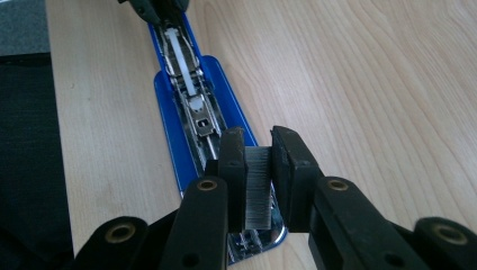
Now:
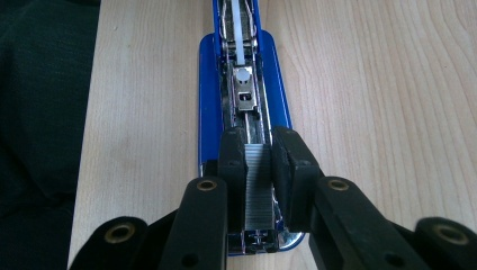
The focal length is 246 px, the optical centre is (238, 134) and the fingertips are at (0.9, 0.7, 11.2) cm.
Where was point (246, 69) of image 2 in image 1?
[198, 98]
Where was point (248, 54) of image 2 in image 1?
[197, 83]
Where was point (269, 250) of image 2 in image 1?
[255, 253]
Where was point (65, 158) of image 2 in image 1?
[56, 219]
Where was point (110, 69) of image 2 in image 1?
[77, 125]
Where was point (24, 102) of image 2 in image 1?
[1, 179]
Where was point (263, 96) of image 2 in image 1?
[220, 117]
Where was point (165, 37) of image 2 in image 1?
[121, 83]
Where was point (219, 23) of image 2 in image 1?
[164, 62]
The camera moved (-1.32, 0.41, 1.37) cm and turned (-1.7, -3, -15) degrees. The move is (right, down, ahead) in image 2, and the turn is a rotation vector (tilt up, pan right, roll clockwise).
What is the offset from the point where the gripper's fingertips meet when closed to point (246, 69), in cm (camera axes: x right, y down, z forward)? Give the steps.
Same point in image 1: (198, 98)
Lens distortion: small
Corrected for the turn = (198, 98) rotated by (1.7, 3, 15) degrees = (222, 83)
Parallax in x = 222 - 246 = -24 px
Pixels from centre = 222 - 238 = -16 px
Depth = (focal length * move right - pixels from centre * move ahead) / parallax = (246 * (-1.32) - (-16) * 1.37) / (-24) = (-324.72 - (-21.92)) / (-24) = -302.8 / (-24) = 12.6 cm
Right of the camera = (x - centre x) * depth / focal length = (246 - 238) * 12.6 / 246 = 0.4 cm
Down from the camera = (y - centre y) * depth / focal length = (69 - 134) * 12.6 / 246 = -3.3 cm
Offset = (right, down, depth) - fingertips = (0.4, -3.3, 12.6) - (0.9, 0.7, 11.2) = (-0.5, -4.0, 1.4) cm
Would closing now pinch that exact spot? no
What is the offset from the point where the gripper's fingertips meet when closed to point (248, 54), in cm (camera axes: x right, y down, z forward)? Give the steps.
Same point in image 1: (197, 83)
Lens distortion: small
Corrected for the turn = (197, 83) rotated by (1.7, 3, 15) degrees = (225, 69)
Parallax in x = 225 - 248 = -23 px
Pixels from centre = 225 - 238 = -13 px
Depth = (focal length * move right - pixels from centre * move ahead) / parallax = (246 * (-1.32) - (-13) * 1.37) / (-23) = (-324.72 - (-17.81)) / (-23) = -306.91 / (-23) = 13.3 cm
Right of the camera = (x - centre x) * depth / focal length = (248 - 238) * 13.3 / 246 = 0.5 cm
Down from the camera = (y - centre y) * depth / focal length = (54 - 134) * 13.3 / 246 = -4.3 cm
Offset = (right, down, depth) - fingertips = (0.5, -4.3, 13.3) - (0.9, 0.7, 11.2) = (-0.4, -5.0, 2.1) cm
Would closing now pinch that exact spot? no
